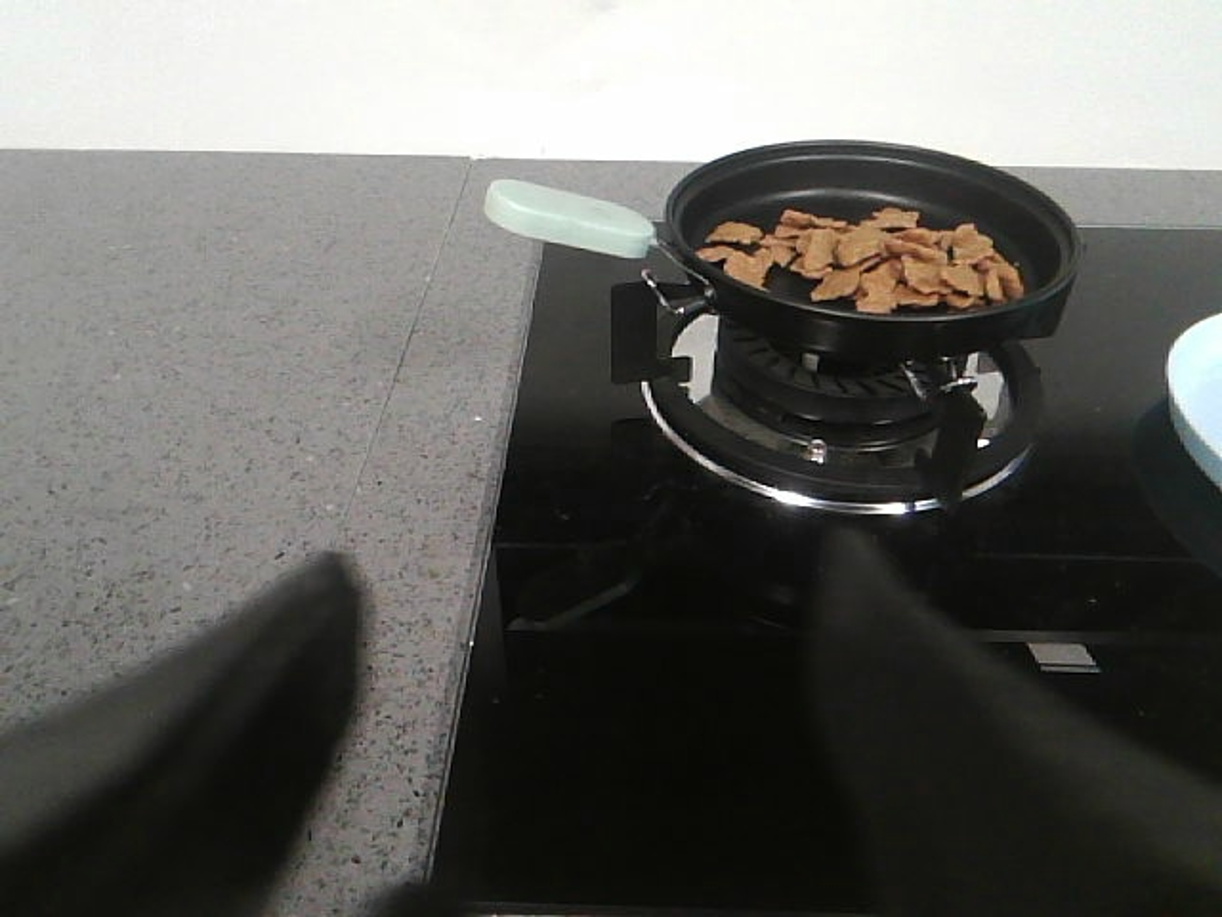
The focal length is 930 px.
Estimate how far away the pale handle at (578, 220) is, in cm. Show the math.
Actual span ≈ 6.2 cm
Opposite edges: (486, 200), (654, 238)
Span in the image = sqrt((654 - 486)^2 + (238 - 200)^2) = 172 px
Distance = focal length * actual span / span in the image = 930 * 6.2 / 172 = 33.5 cm
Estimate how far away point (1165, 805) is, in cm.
6.9
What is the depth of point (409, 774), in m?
0.29
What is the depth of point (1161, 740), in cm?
29.7
